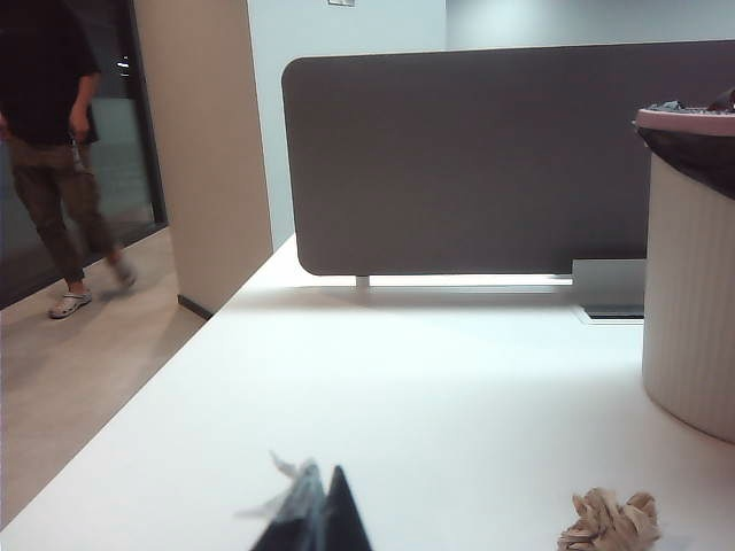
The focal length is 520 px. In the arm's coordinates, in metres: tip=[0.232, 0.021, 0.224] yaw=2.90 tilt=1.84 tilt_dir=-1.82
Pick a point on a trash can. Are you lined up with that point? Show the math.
Trash can: pixel (691, 300)
Going straight down, the gripper lands: below the picture
Gap right in the picture ≈ 0.262 m
Gap up in the picture ≈ 0.327 m
Picture right, in the arm's axes = (cos(yaw), sin(yaw)) = (cos(2.90), sin(2.90)) = (-0.971, 0.239)
Picture up, in the arm's axes = (-sin(yaw), cos(yaw)) = (-0.239, -0.971)
Move = gap right * picture right + gap up * picture up = 0.262 * (-0.971, 0.239) + 0.327 * (-0.239, -0.971) = (-0.333, -0.255) m
Target = tip + move = (0.232, 0.021) + (-0.333, -0.255) = (-0.101, -0.234) m
Distance to move = sqrt((-0.333)^2 + (-0.255)^2) = 0.419 m
Lined up (within 0.02 m)? 0.419 >= 0.02, so no
